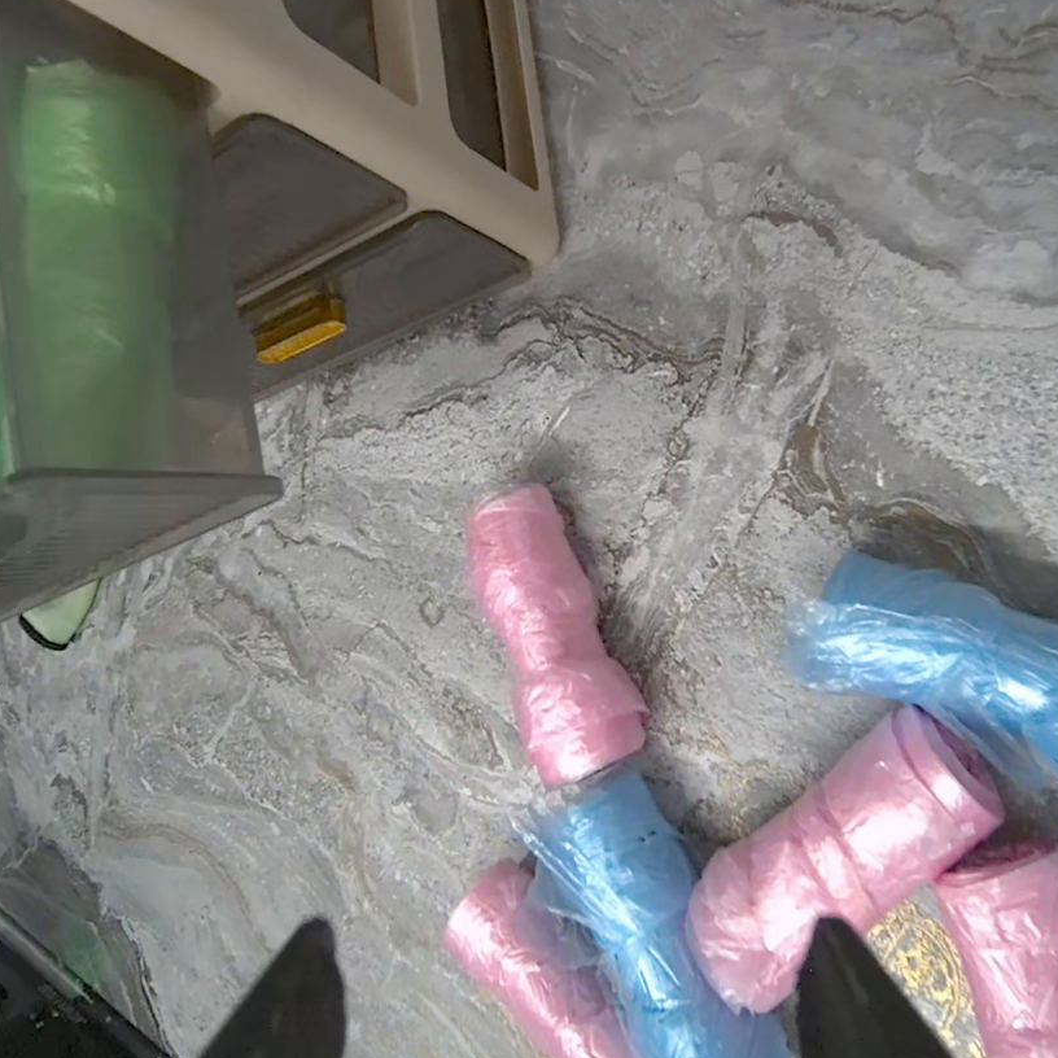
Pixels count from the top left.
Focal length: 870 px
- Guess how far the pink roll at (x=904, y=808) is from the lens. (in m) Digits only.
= 0.243
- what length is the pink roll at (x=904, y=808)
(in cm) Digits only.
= 10.1
